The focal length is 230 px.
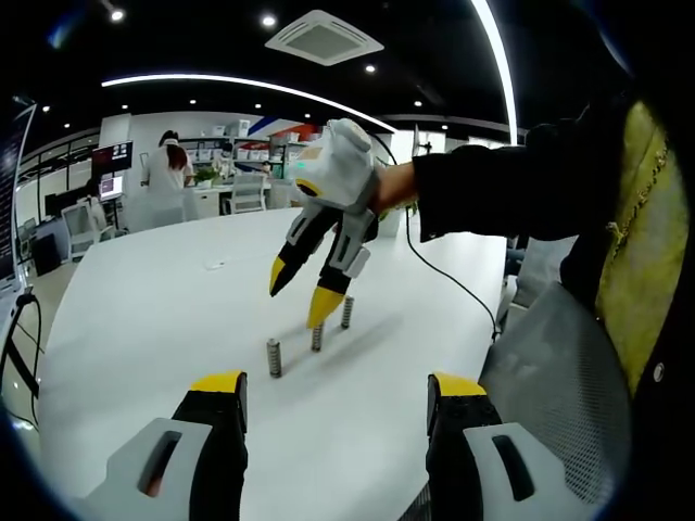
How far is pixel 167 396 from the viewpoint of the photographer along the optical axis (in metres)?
0.18

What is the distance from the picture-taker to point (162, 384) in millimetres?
195

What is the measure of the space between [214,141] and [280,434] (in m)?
5.97

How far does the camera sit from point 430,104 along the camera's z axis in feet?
11.80

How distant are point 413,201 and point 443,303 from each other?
0.983 ft

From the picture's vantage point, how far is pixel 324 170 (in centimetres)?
18.1

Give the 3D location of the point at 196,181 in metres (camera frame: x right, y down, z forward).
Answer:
(-2.390, -1.441, 3.014)

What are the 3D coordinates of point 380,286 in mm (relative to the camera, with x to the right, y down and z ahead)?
(89, 37, 524)

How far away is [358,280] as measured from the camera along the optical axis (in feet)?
1.76

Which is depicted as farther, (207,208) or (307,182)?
(207,208)

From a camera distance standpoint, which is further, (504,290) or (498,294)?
(504,290)

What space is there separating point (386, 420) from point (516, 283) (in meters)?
1.03

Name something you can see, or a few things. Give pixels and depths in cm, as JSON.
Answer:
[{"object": "pins", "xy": [274, 356], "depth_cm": 24.9}]

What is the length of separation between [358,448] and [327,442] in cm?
3.3

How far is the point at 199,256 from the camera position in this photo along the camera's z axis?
1.843ft

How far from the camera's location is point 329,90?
145.64 inches

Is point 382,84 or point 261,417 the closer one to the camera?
point 261,417

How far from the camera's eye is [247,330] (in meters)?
0.33
